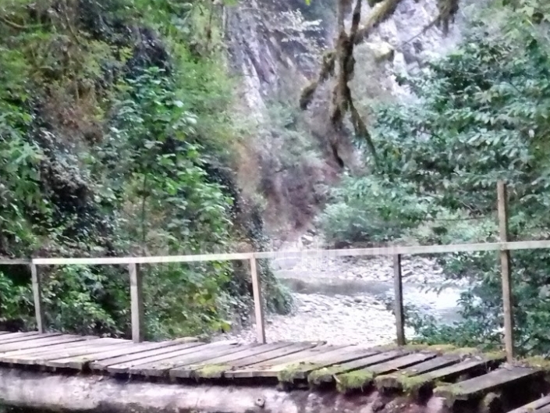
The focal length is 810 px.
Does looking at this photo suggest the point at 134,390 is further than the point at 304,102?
No

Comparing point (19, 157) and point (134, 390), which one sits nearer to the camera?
point (134, 390)

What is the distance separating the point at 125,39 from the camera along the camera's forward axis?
1383cm

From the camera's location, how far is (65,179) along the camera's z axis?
12051mm

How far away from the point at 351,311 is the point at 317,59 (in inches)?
381

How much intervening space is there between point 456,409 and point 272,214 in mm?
18877

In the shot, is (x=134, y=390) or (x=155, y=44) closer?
(x=134, y=390)

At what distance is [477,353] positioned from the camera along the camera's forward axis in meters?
4.75

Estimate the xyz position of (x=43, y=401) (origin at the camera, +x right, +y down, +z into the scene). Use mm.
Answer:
(-1515, 1275, 5224)

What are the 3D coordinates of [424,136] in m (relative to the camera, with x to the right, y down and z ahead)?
(1.46, -0.68, 7.98)

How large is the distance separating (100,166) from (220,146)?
4.48 meters

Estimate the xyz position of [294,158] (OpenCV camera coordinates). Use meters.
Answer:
(0.57, -1.39, 23.99)

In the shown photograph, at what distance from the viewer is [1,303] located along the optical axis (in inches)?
385

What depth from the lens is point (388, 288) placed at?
18.9 m

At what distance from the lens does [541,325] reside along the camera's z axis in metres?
6.66

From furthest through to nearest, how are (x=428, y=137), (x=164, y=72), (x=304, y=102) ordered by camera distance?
1. (x=164, y=72)
2. (x=428, y=137)
3. (x=304, y=102)

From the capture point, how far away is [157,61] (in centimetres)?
1491

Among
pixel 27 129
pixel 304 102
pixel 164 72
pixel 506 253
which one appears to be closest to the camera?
pixel 506 253

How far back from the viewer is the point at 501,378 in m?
4.21

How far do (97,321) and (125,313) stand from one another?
926 millimetres

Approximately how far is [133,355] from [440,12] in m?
3.25

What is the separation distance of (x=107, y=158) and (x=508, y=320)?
9.35 metres

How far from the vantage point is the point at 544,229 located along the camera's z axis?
22.3 feet
